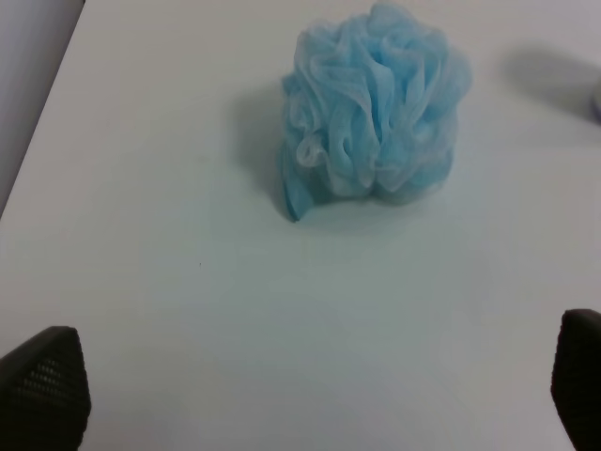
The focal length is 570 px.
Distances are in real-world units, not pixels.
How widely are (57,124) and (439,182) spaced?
1.077 feet

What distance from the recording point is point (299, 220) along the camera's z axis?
0.431 metres

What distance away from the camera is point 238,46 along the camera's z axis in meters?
0.544

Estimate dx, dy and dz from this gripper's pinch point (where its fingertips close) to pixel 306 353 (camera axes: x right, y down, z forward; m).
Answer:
(-0.002, 0.055, 0.253)

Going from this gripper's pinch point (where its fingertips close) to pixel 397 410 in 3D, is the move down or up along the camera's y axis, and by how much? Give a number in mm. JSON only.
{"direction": "down", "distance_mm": 84}

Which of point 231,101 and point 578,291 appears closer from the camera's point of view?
point 578,291

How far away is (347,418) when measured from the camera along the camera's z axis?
1.146ft

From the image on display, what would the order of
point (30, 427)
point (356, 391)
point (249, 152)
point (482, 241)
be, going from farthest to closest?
1. point (249, 152)
2. point (482, 241)
3. point (356, 391)
4. point (30, 427)

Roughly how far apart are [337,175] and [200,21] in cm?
27.1

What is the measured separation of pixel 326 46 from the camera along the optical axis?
38.1cm

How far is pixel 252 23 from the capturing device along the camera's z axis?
0.562m

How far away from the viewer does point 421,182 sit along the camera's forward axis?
40.5 centimetres

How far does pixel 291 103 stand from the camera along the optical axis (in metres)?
0.395

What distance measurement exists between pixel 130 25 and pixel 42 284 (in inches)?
11.23

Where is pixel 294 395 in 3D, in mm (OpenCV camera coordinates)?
(-6, 105, 359)

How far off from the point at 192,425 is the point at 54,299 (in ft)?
0.456

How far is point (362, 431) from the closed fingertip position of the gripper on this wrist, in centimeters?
24.6

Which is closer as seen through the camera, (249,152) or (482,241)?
(482,241)

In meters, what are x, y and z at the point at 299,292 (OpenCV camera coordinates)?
(-0.003, 0.046, 0.398)

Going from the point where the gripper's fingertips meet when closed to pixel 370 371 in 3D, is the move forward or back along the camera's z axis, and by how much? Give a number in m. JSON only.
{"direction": "forward", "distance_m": 0.244}

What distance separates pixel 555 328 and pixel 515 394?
54mm

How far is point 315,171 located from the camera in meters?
0.424

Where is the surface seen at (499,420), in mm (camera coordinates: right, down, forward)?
(116, 115, 343)

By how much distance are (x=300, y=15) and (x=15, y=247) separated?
0.334m

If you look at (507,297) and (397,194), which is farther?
(397,194)

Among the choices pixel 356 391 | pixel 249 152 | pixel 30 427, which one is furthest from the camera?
pixel 249 152

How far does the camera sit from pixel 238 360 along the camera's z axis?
14.72 inches
